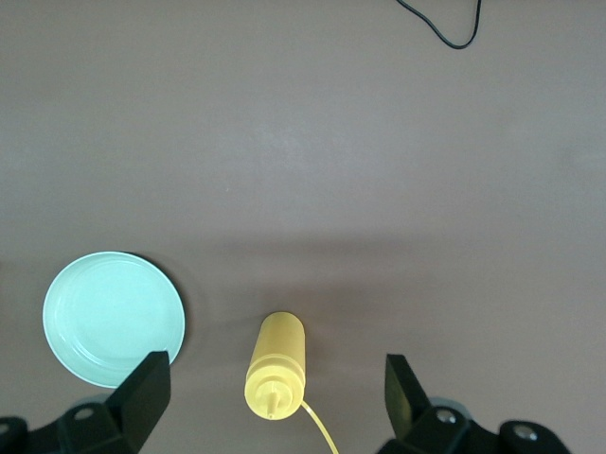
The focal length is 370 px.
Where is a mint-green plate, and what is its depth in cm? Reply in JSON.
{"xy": [112, 311], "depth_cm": 52.8}
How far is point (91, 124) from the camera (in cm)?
50.6
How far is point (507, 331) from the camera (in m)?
0.538
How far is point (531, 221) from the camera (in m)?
0.521
